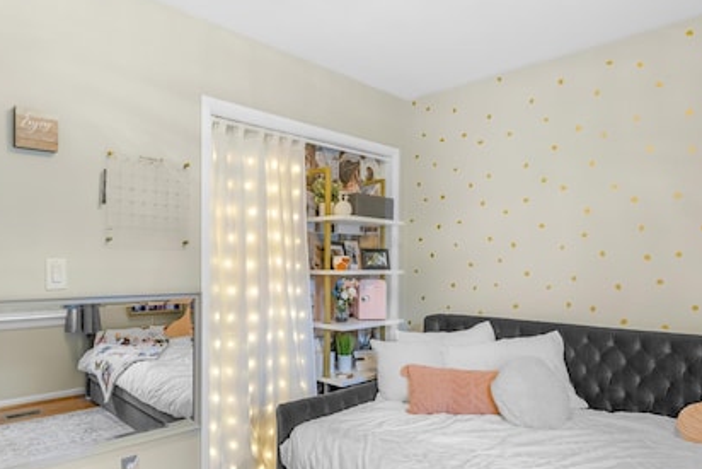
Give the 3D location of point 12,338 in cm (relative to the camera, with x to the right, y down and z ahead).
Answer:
(-137, 42, 188)

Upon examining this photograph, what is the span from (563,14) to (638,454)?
2116 mm

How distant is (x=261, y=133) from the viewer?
9.64ft

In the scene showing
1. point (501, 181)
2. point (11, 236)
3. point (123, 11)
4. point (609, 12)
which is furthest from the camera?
point (501, 181)

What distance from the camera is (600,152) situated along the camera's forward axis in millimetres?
3080

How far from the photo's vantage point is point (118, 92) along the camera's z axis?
2.26 metres

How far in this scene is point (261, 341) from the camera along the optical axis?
2.87 metres

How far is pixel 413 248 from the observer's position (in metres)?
3.92

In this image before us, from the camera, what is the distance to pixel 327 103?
3355 millimetres

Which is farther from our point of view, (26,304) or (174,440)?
(174,440)

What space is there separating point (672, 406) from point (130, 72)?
3.09 meters

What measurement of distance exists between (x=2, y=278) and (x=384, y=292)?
2.39 metres

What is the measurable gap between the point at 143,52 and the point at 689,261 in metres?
2.95

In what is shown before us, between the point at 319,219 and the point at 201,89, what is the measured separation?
1.08m

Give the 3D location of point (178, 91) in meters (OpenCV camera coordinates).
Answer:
(-0.88, -0.72, 2.50)

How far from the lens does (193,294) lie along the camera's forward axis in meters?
2.48

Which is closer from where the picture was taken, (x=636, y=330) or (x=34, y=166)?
(x=34, y=166)

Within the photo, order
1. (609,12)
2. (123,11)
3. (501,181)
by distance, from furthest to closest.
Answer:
(501,181)
(609,12)
(123,11)

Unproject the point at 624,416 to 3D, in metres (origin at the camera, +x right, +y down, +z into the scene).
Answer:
(1.35, 0.92, 2.59)

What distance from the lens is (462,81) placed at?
3634mm

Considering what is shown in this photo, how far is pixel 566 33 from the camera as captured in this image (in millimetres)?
2957

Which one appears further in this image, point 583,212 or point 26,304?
point 583,212

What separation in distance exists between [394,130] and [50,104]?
8.15 feet
